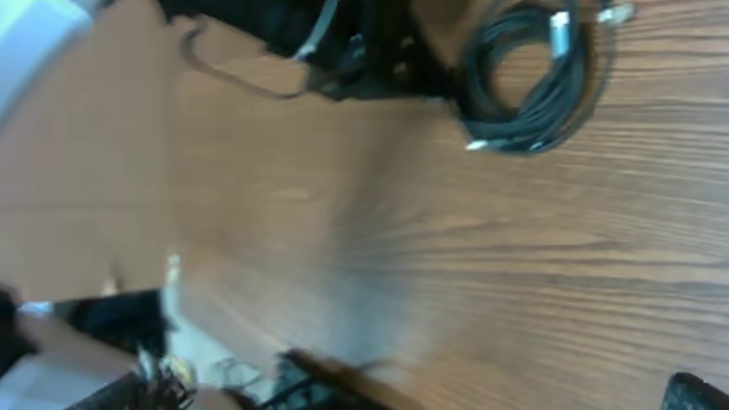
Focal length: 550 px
### Does the coil at pixel column 533, row 63 or the spot at pixel column 29, row 62 sit farther from the camera?
The coil at pixel column 533, row 63.

### How far from the coil at pixel column 533, row 63 is the spot at pixel column 29, row 62, in cm?
Approx. 30.9cm.

### the depth at the spot at pixel column 372, row 271, in cm?
Approx. 56.0cm.

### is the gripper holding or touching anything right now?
it doesn't look like it's holding anything, though only a bit of what may be the gripper shows at the edge.

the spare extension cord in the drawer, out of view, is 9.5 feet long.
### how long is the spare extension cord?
the spare extension cord is 9.5 feet long.

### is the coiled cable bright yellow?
no, it's dark, close to black

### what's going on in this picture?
a coiled dark cable sits on a brown wood-grain surface next to some black equipment, with blurry clutter in the lower left.

